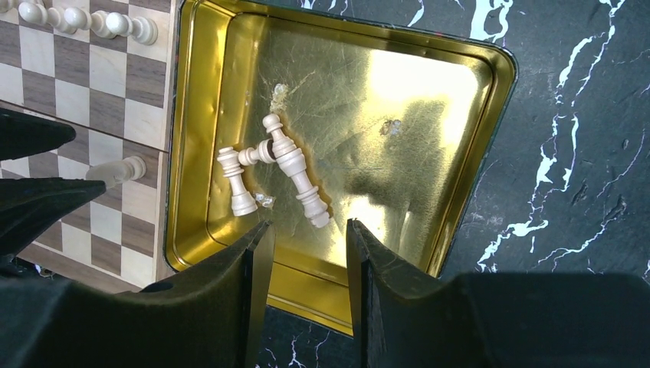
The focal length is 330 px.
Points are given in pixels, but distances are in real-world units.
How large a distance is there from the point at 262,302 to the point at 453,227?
4.27 inches

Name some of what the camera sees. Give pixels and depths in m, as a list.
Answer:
- gold tray (414,92): 0.199 m

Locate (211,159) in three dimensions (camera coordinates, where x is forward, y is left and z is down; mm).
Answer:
(238, 82, -20)

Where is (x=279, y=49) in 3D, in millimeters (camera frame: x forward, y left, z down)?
(212, 30, -88)

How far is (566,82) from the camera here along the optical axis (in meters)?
0.181

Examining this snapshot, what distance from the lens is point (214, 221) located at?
0.257 m

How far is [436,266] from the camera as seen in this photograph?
0.667 ft

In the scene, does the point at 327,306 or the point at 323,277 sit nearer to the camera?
the point at 327,306

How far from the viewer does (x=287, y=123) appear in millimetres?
223

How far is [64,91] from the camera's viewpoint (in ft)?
0.781

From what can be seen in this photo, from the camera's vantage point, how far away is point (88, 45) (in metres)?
0.223

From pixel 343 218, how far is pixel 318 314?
6.5 centimetres

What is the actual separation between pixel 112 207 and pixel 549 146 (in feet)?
1.002

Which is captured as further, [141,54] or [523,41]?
[141,54]

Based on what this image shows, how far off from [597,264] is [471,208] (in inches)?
3.19

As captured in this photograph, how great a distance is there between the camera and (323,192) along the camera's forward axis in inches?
9.05

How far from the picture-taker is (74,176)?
257 mm

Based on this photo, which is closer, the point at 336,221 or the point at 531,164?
the point at 531,164
